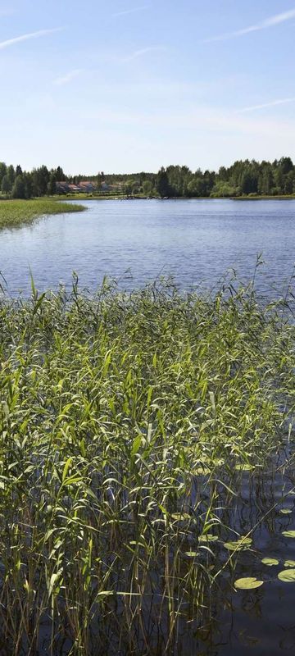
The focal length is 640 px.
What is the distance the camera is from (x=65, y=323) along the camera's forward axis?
13.9 metres

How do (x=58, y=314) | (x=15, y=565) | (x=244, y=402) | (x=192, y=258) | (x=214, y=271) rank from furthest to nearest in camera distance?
1. (x=192, y=258)
2. (x=214, y=271)
3. (x=58, y=314)
4. (x=244, y=402)
5. (x=15, y=565)

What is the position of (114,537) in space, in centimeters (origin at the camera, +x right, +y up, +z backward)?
(-35, -223, -686)

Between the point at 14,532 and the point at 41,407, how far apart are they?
1.68 metres

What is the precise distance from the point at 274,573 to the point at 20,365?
3.71 metres

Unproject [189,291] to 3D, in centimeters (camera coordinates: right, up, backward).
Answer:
(159, 138, -2434)

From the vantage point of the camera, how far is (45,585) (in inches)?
246

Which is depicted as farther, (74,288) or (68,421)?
(74,288)

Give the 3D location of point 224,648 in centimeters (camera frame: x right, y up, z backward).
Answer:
(71, -295, -594)

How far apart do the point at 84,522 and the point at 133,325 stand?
771cm

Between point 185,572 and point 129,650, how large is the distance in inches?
49.3

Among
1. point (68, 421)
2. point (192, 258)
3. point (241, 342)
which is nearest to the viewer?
point (68, 421)

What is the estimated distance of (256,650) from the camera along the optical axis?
233 inches

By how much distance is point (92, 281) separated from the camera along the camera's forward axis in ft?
98.3

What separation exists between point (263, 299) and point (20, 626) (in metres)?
17.8

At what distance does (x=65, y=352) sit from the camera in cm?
947

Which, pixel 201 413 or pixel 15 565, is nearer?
pixel 15 565

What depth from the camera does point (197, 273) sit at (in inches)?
1282

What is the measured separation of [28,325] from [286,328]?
565cm

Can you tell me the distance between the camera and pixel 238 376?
9828 millimetres

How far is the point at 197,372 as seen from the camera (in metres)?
9.14

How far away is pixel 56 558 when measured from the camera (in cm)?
548

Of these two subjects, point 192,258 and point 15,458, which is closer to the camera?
point 15,458
